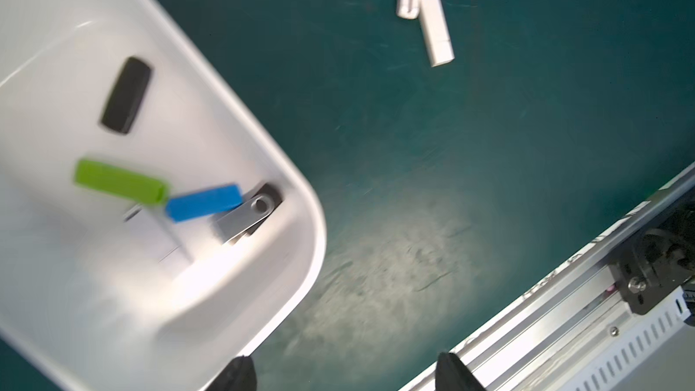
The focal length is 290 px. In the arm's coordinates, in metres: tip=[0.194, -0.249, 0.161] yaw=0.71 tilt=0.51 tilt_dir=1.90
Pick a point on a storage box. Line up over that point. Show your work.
Storage box: at (25, 24)
Where the gripper would land: (321, 272)
Gap right in the picture ≈ -0.168 m
Gap up in the picture ≈ 0.137 m
Picture right, in the arm's axes = (cos(yaw), sin(yaw)) = (cos(0.71), sin(0.71)) = (0.758, 0.652)
Picture up, in the arm's axes = (-sin(yaw), cos(yaw)) = (-0.652, 0.758)
Move = gap right × picture right + gap up × picture up = -0.168 × (0.758, 0.652) + 0.137 × (-0.652, 0.758) = (-0.217, -0.006) m
New position = tip + move = (0.194, -0.249) + (-0.217, -0.006) = (-0.023, -0.255) m
Length of the move = √((-0.217)² + (-0.006)²) = 0.217 m
Lined up to begin with (within 0.02 m)? 0.217 ≥ 0.02, so no
